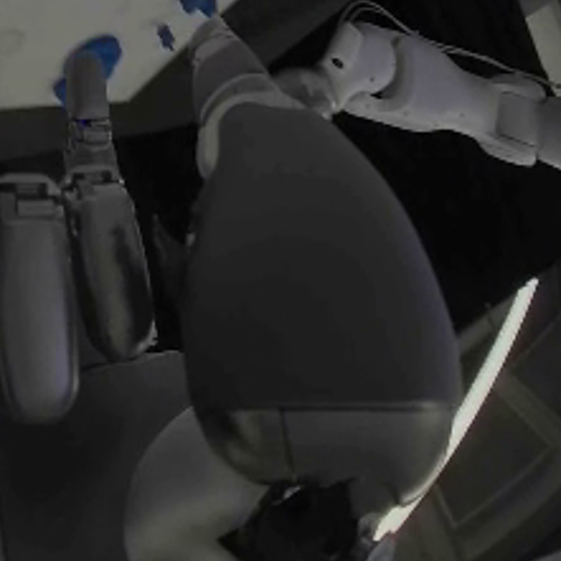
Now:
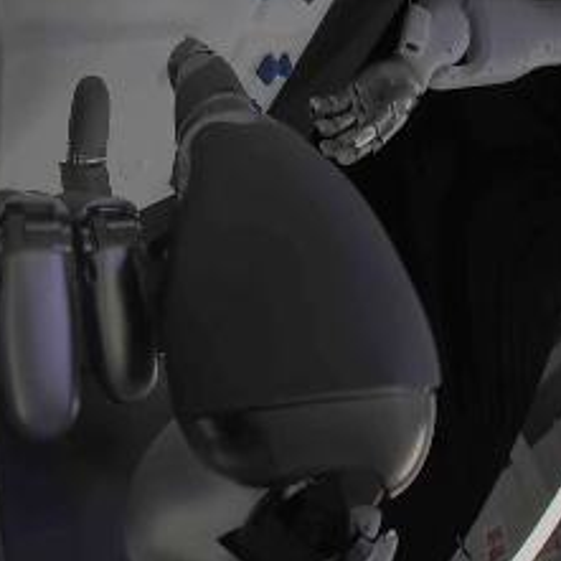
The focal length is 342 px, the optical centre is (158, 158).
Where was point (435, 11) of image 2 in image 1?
[367, 37]
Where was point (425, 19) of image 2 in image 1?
[356, 39]
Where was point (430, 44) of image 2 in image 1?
[355, 66]
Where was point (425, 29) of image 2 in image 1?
[354, 49]
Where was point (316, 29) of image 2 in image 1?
out of view
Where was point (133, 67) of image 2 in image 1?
out of view
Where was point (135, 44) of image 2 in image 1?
out of view
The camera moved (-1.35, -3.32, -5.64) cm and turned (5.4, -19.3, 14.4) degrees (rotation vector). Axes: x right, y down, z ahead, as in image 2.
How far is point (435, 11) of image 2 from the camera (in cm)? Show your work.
In image 1: (367, 37)
Lens distortion: too large to triangulate
Depth by eye ≈ 39.4 cm
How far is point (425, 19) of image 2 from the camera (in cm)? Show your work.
In image 1: (356, 39)
Lens distortion: too large to triangulate
Depth by eye ≈ 40.0 cm
